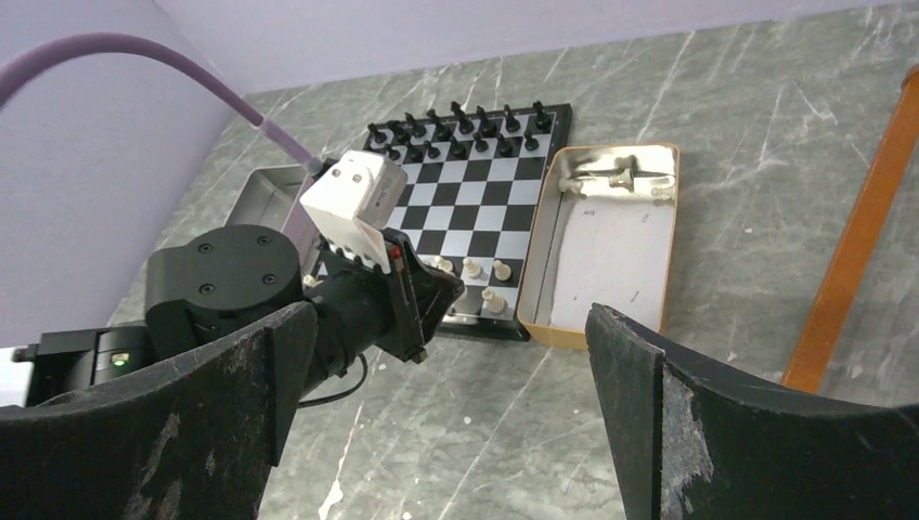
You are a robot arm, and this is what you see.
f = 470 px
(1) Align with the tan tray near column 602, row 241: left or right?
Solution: Right.
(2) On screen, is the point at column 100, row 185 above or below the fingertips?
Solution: Above.
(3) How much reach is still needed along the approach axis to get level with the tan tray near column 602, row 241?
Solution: 22.6 cm.
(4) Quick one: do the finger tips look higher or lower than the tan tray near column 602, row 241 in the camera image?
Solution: Lower.
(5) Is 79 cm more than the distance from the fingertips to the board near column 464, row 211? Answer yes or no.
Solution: Yes.
